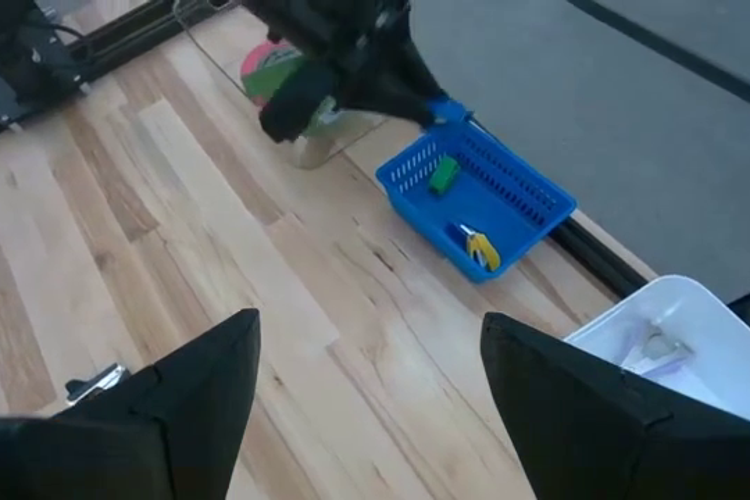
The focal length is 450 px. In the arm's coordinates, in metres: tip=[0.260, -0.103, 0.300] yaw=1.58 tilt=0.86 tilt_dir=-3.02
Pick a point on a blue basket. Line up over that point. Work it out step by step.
Blue basket: pixel (503, 200)
Where the gripper would land: (387, 448)
Gap right in the image: about 0.133 m
Gap up in the image: about 0.235 m
Image right, in the arm's axes = (cos(yaw), sin(yaw)) = (cos(1.58), sin(1.58)) = (-0.009, 1.000)
Image up, in the arm's axes = (-sin(yaw), cos(yaw)) = (-1.000, -0.009)
Move = gap right * image right + gap up * image up = 0.133 * (-0.009, 1.000) + 0.235 * (-1.000, -0.009) = (-0.236, 0.131) m
New position = tip + move = (0.260, -0.103) + (-0.236, 0.131) = (0.024, 0.028) m
Distance to move = sqrt((-0.236)^2 + 0.131^2) = 0.270 m
Lined up already (within 0.02 m)? 0.270 >= 0.02, so no
